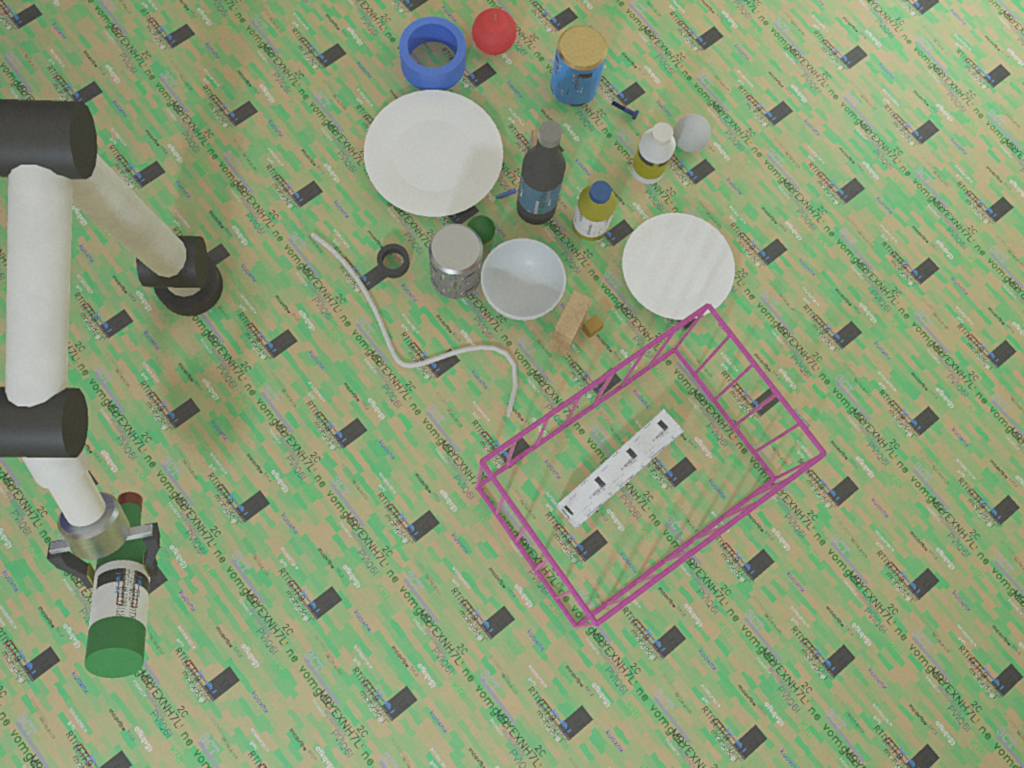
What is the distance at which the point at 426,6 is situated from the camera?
158.5 centimetres

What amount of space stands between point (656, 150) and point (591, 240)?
16.1 centimetres

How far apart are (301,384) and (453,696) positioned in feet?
1.567

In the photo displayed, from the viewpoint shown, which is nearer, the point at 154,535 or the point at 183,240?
the point at 154,535

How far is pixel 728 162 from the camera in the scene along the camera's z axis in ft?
5.078

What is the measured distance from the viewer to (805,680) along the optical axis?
136.1cm

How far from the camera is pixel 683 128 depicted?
1.502m

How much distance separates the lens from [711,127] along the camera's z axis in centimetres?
156.1

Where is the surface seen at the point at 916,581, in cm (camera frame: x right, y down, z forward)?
(56.5, 27.6, 140.3)

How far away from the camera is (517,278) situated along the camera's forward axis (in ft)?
4.844

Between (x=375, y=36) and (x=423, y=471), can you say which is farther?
(x=375, y=36)

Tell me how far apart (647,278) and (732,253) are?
0.455 ft

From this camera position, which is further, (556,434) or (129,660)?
(556,434)

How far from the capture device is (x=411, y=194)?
1.493m

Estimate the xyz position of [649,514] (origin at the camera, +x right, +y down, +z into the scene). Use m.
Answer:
(0.192, 0.183, 1.405)

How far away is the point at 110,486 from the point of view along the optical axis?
4.500ft

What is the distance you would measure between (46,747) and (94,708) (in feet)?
0.239

